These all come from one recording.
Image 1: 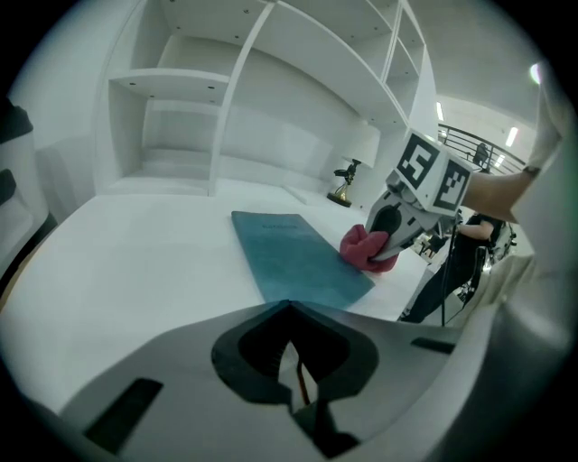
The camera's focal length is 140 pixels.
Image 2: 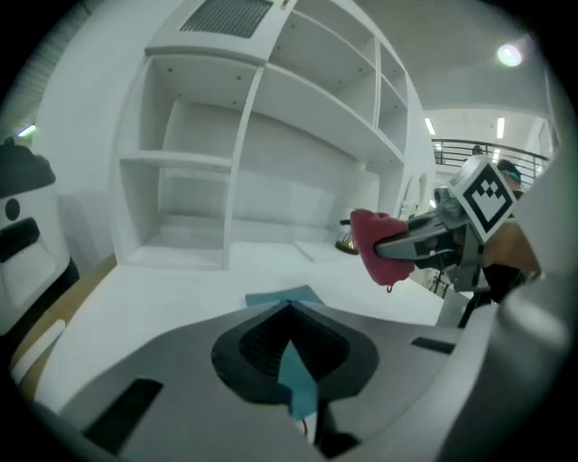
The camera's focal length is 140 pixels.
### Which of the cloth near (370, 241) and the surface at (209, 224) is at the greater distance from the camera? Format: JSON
{"result": "surface at (209, 224)"}

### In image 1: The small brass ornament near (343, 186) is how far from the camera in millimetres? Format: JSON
{"result_mm": 608}

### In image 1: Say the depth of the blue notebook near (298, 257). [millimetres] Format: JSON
{"result_mm": 180}

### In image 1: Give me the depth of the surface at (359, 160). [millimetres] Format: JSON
{"result_mm": 490}

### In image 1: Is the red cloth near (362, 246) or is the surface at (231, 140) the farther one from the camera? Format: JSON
{"result": "surface at (231, 140)"}

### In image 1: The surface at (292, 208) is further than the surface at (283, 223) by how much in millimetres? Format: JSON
{"result_mm": 123}

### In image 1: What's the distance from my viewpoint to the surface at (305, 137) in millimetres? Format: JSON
{"result_mm": 535}

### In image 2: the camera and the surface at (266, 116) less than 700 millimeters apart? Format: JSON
{"result": true}

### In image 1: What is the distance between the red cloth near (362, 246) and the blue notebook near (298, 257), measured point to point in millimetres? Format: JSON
{"result_mm": 98}

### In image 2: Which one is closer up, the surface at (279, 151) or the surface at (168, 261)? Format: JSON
{"result": "surface at (168, 261)"}

